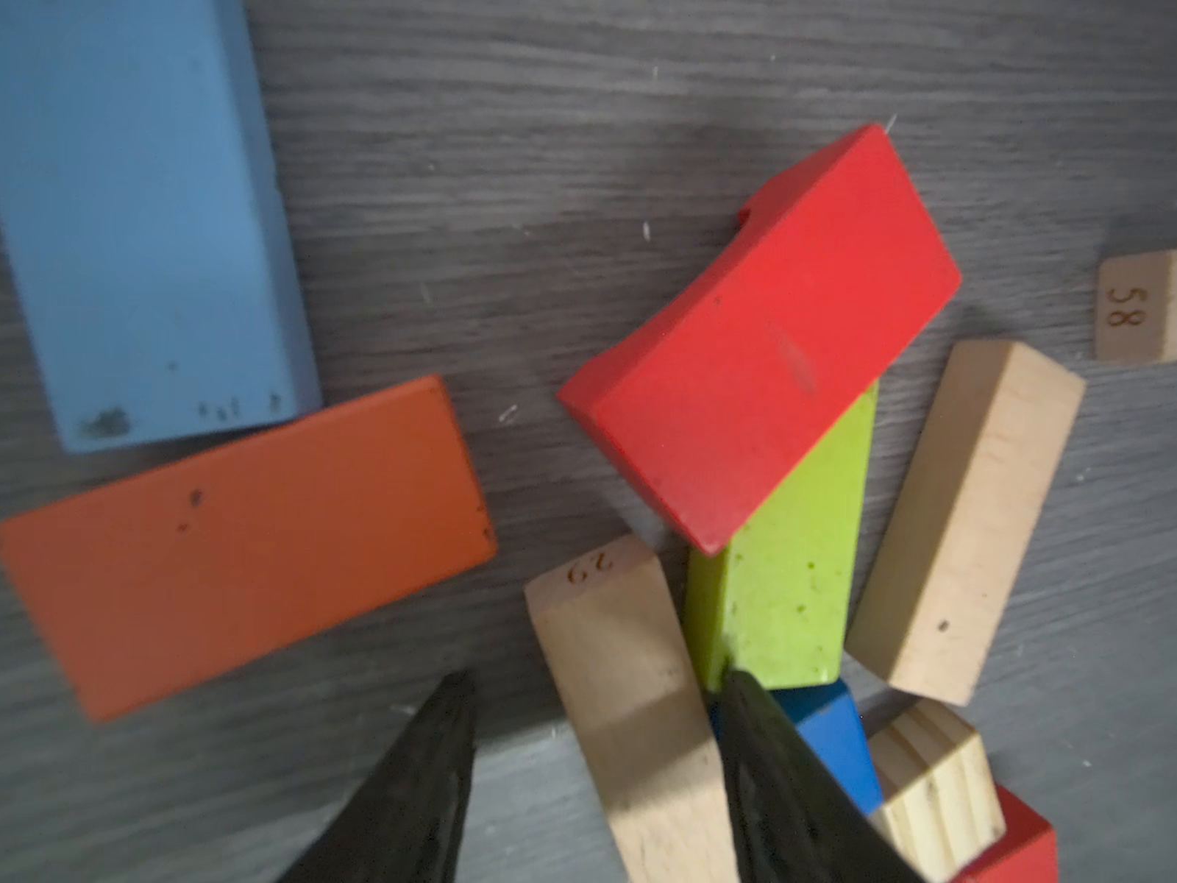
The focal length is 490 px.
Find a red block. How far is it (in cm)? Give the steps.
Position in the image: (724, 388)
Edge pixels: (629, 480), (916, 193)
Span in pixels = √((916 − 629)² + (480 − 193)²) = 406 px
Real span ≈ 6.0 cm
Distance = focal length × real span / span in pixels = 490 × 6.0 / 406 = 7.2 cm
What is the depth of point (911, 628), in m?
0.11
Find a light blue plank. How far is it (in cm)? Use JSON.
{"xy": [112, 93], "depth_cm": 6.1}
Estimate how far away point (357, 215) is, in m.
0.08
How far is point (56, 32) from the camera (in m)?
0.06
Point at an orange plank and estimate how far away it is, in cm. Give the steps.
Position in the image: (195, 565)
Edge pixels: (214, 449), (282, 646)
Span in pixels = √((282 − 214)² + (646 − 449)²) = 208 px
Real span ≈ 2.9 cm
Distance = focal length × real span / span in pixels = 490 × 2.9 / 208 = 6.8 cm
